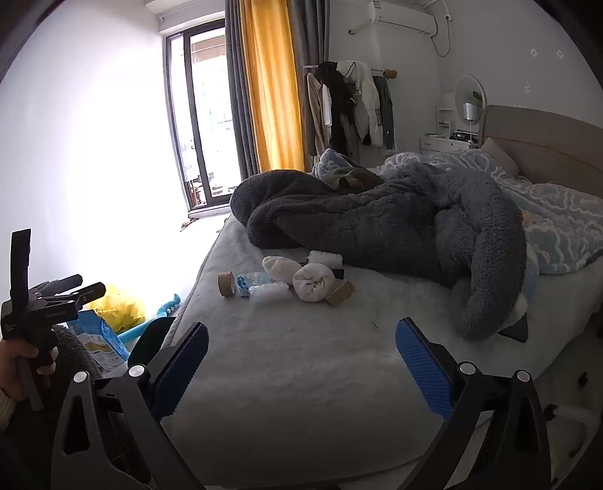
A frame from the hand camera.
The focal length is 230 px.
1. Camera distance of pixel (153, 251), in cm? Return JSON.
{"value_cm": 157.6}
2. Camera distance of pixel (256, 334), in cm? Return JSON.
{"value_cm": 30.9}
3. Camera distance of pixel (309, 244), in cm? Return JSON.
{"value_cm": 49.0}
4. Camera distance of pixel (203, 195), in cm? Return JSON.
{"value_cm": 246.0}
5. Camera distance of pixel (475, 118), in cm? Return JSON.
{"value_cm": 134.5}
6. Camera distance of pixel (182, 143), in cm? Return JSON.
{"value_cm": 208.4}
